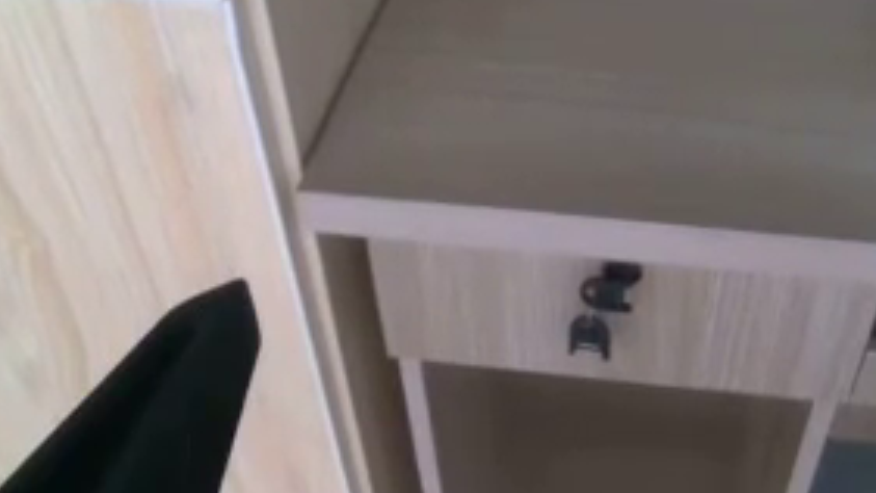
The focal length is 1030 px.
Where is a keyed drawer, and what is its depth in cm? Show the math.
Pixel: (724, 332)
Opposite edges: (380, 300), (858, 343)
Span in pixels = √((858 − 380)² + (343 − 300)²) = 480 px
Physical span ≈ 27.2 cm
Distance = focal length × physical span ÷ span in pixels = 1030 × 27.2 ÷ 480 = 58.4 cm
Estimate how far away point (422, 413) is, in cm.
69.2
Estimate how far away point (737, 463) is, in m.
1.04
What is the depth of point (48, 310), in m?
0.62
